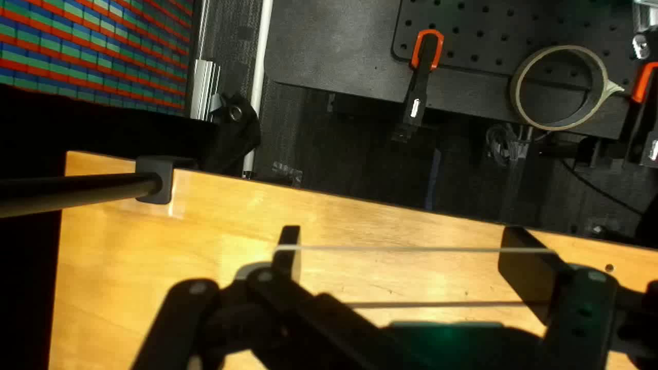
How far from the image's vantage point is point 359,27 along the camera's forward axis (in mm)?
552

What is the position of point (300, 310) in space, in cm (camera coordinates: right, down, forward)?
(-0.7, 3.0, 9.2)

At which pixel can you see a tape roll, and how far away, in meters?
(519, 89), 0.502 meters

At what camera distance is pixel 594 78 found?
19.13 inches

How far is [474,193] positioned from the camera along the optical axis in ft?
4.015

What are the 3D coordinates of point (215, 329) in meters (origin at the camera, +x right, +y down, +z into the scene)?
(-0.031, 0.039, 0.103)

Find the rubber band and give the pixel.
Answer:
(401, 248)

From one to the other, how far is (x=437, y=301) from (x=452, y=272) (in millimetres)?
38

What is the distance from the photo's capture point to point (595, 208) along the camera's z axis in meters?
1.175

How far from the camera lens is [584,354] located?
0.248 feet

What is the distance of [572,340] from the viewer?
0.081 meters

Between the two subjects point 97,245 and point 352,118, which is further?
point 352,118

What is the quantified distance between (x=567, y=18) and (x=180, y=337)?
58.0cm

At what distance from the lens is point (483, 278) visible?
1.387 feet

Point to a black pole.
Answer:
(77, 191)

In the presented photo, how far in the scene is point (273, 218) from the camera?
452 mm

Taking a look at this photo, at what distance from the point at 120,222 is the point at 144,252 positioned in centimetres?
4.9

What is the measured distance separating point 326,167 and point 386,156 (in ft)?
0.677

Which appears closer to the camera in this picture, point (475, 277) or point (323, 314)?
point (323, 314)

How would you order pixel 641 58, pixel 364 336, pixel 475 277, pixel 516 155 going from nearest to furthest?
pixel 364 336
pixel 475 277
pixel 641 58
pixel 516 155
